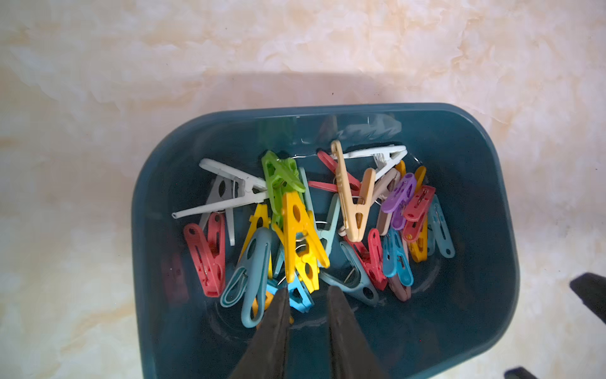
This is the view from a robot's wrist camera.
- nearer of the surface at (451,55) and the surface at (73,31): The surface at (73,31).
- distance from camera to the yellow clothespin at (298,236): 6.3 in.
- the surface at (101,83) camera distance: 6.3 in.
- distance from camera to the surface at (80,281): 5.7 in.
- the surface at (276,39) z distance from camera: 7.7 in.
- the surface at (500,314) camera depth: 6.1 in.
